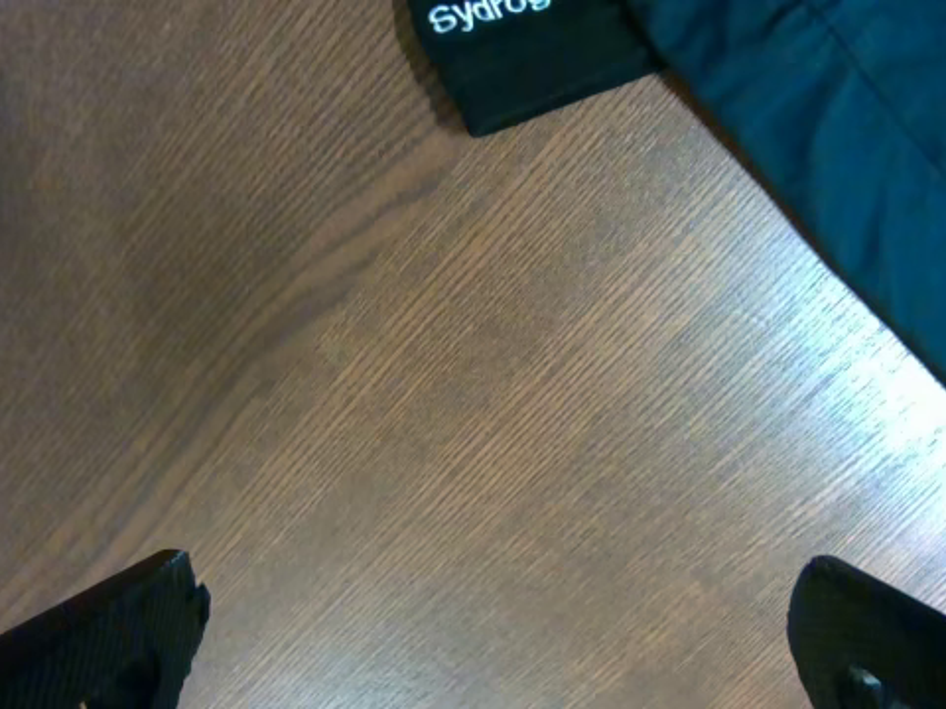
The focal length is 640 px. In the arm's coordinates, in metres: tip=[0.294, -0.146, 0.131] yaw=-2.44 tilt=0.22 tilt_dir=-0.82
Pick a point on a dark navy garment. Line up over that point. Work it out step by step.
Dark navy garment: at (923, 117)
Where the gripper would land: (501, 367)
Gap right in the image ≈ 0.142 m
Gap up in the image ≈ 0.087 m
Image right, in the arm's axes = (cos(yaw), sin(yaw)) = (cos(-2.44), sin(-2.44)) = (-0.764, -0.645)
Image up, in the arm's axes = (-sin(yaw), cos(yaw)) = (0.645, -0.764)
Move = gap right × image right + gap up × image up = 0.142 × (-0.764, -0.645) + 0.087 × (0.645, -0.764) = (-0.052, -0.158) m
Target = tip + move = (0.294, -0.146) + (-0.052, -0.158) = (0.242, -0.304) m
Length of the move = √((-0.052)² + (-0.158)²) = 0.166 m
Lined up before the move (within 0.02 m)? 0.166 ≥ 0.02, so no
